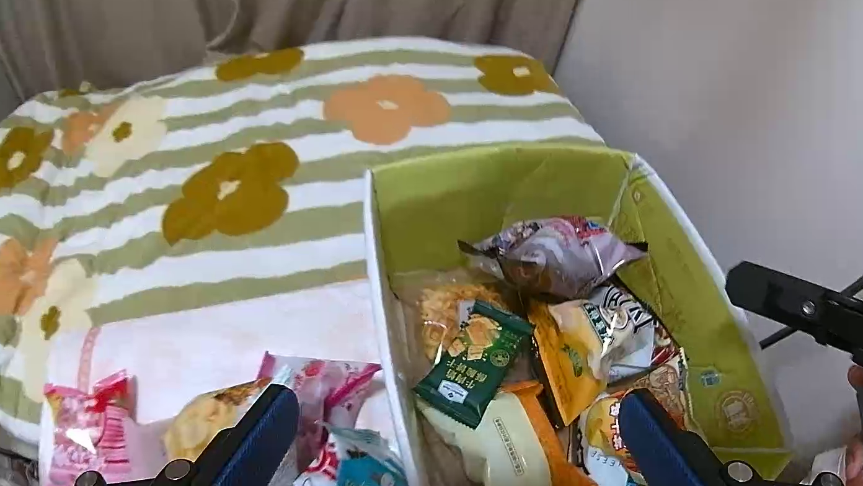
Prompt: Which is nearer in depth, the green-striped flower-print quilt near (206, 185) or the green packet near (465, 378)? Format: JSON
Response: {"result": "green packet"}

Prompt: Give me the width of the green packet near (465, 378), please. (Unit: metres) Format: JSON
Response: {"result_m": 0.046}

